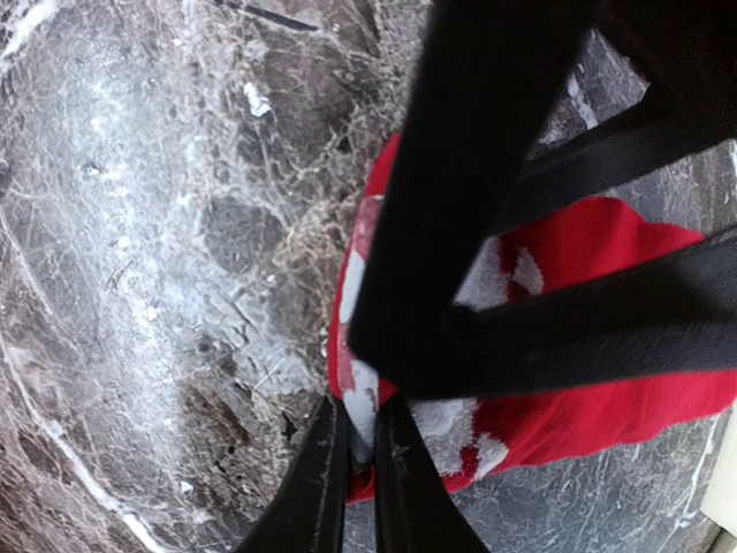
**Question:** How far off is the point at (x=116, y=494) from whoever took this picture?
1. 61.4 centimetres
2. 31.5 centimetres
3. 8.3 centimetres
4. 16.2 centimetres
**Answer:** 3

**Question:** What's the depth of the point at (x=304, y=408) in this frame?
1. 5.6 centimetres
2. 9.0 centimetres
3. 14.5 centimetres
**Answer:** 2

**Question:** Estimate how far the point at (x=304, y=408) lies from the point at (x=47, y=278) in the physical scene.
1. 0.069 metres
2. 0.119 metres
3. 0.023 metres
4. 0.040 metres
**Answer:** 1

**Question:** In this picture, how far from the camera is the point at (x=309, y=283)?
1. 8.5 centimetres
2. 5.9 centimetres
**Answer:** 1

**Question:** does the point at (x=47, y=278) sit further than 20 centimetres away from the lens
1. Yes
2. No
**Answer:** 2

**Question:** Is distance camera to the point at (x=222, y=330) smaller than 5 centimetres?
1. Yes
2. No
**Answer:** 2

